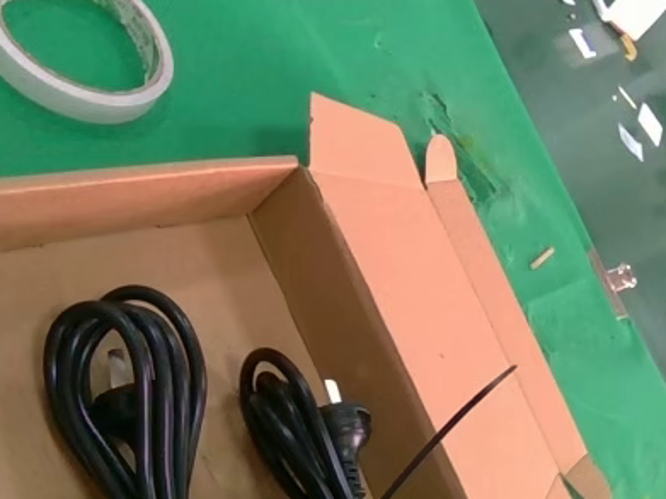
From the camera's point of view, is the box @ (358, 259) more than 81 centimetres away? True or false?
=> false
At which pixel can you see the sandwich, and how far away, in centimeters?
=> I don't see any sandwich in this image.
